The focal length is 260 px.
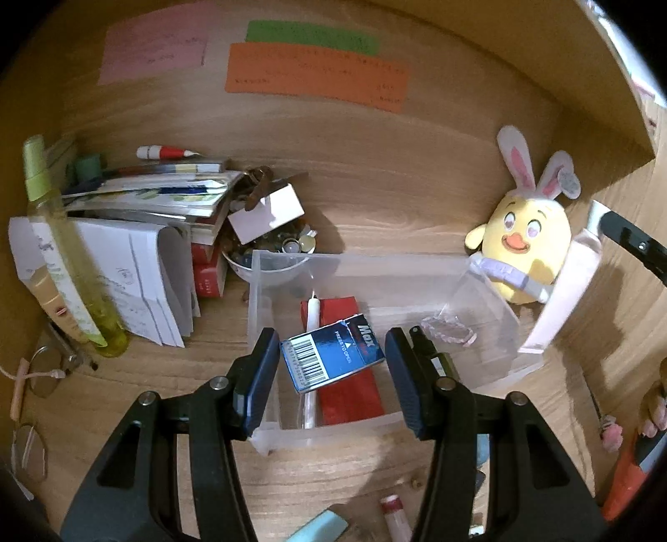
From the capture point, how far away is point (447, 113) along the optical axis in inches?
10.62

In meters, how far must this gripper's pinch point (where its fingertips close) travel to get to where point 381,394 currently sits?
0.128

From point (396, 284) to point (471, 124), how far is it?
0.837ft

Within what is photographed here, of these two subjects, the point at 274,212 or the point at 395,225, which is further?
the point at 395,225

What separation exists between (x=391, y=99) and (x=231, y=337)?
0.322 m

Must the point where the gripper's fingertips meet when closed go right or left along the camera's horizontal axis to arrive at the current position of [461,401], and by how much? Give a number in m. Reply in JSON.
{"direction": "right", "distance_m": 0.040}

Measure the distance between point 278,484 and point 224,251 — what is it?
227 millimetres

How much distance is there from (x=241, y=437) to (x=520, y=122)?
48.8cm

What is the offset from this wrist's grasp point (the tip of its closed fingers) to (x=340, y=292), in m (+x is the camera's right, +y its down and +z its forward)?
(0.008, -0.011, 0.143)

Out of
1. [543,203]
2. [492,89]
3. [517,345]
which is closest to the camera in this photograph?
[517,345]

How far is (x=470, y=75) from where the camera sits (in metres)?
0.232

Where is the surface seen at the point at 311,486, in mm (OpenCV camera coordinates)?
(-17, 165, 143)

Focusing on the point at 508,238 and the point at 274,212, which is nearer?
the point at 274,212

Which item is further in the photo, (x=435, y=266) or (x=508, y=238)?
(x=508, y=238)

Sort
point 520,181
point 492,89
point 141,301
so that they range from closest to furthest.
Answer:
point 141,301 → point 492,89 → point 520,181

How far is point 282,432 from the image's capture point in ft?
0.375

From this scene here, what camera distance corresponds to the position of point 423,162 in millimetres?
315

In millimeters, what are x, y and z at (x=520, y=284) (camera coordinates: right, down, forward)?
(253, 20, 277)

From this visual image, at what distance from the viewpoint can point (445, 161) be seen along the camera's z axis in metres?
0.318

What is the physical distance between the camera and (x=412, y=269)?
27.4cm

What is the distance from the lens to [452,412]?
0.060 m

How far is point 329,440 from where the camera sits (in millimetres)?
176

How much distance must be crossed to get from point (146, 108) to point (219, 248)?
7.87 inches

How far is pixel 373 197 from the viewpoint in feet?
1.107

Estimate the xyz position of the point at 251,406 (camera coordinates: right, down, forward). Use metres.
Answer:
(-0.026, 0.043, 0.069)

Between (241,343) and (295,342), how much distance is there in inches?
5.62

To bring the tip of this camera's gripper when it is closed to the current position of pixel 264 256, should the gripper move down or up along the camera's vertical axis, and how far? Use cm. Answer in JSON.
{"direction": "up", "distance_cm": 4.7}
